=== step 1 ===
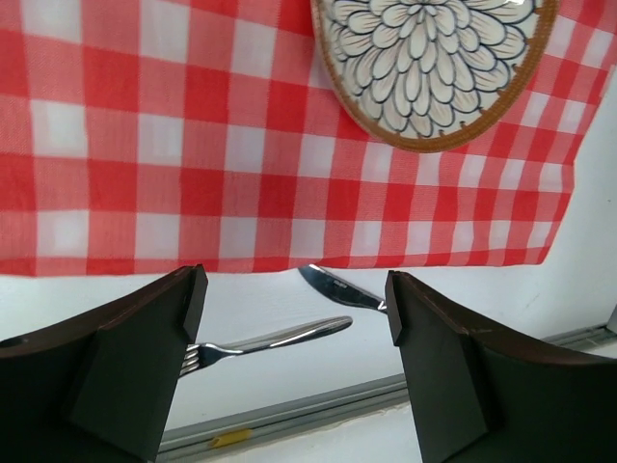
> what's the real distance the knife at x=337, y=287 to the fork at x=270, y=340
3.1 inches
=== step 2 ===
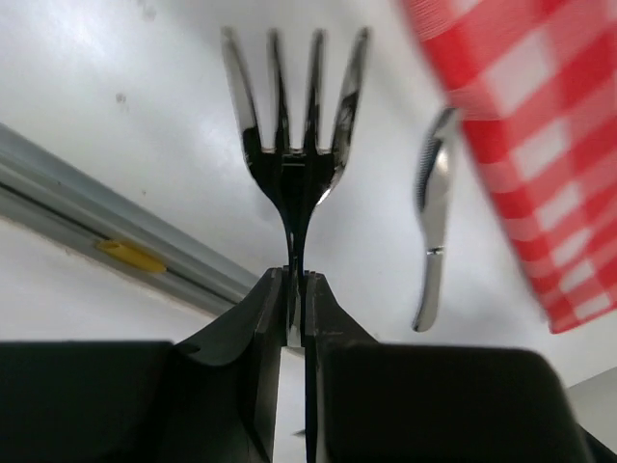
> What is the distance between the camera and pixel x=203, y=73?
6.5 inches
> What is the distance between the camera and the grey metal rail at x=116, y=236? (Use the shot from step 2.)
8.9 inches
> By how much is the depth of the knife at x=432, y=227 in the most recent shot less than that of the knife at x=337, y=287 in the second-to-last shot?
3.6 inches
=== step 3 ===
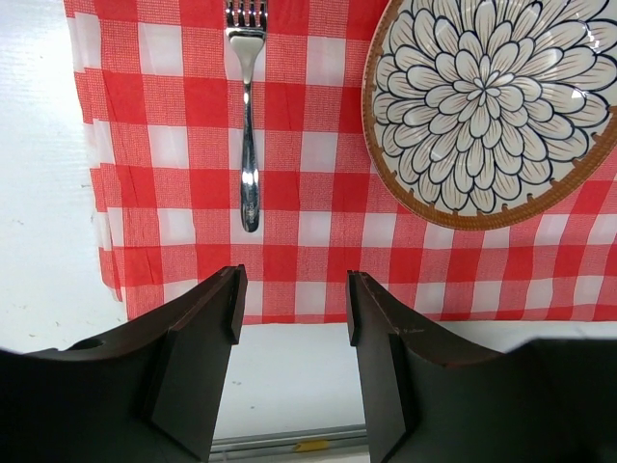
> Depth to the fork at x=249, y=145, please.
10.9 inches
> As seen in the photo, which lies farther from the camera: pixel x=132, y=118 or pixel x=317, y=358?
pixel x=317, y=358
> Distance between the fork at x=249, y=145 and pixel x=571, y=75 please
9.6 inches
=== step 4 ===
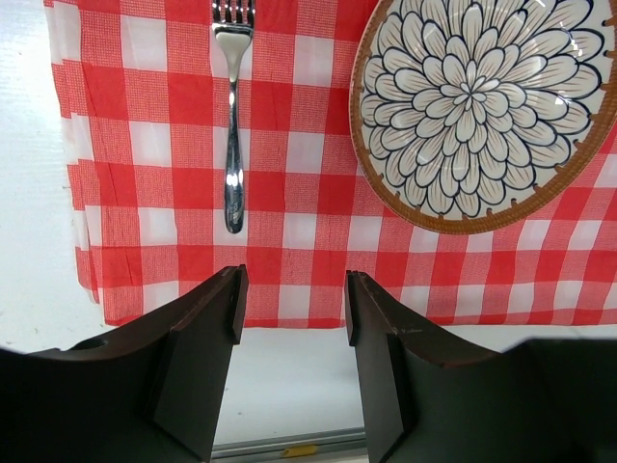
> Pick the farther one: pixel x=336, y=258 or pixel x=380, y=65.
pixel x=336, y=258
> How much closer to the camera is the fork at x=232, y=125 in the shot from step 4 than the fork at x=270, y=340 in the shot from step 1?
3.2 inches
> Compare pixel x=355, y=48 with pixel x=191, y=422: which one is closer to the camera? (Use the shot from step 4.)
pixel x=191, y=422
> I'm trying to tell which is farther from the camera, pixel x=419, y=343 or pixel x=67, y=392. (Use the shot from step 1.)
pixel x=419, y=343
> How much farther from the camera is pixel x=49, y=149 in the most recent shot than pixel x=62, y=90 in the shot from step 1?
1.8 inches
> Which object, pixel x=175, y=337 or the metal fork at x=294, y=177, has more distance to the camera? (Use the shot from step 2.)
pixel x=175, y=337
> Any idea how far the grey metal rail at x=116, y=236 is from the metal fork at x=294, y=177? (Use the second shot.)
6.0 inches
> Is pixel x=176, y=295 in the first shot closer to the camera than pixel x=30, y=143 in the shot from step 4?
yes
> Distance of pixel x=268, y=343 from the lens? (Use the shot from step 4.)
14.3 inches
